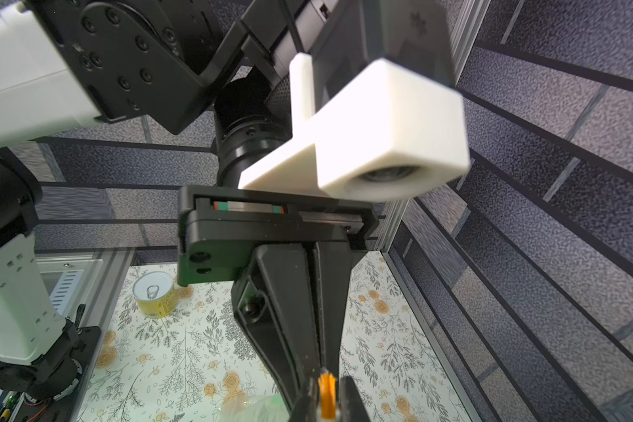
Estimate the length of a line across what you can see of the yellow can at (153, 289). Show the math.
Real span ~ 9.4 cm
Endpoints: (148, 273), (163, 316)
Apparent span = sqrt((163 - 148)**2 + (316 - 273)**2) = 46 px
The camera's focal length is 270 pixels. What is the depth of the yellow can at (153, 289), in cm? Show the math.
Depth = focal length * real span / apparent span = 270 * 9.4 / 46 = 55.2 cm
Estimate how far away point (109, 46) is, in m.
0.145
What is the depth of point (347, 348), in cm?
61.2
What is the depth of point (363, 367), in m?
0.586
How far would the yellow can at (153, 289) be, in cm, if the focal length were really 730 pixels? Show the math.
Depth = focal length * real span / apparent span = 730 * 9.4 / 46 = 149.2 cm
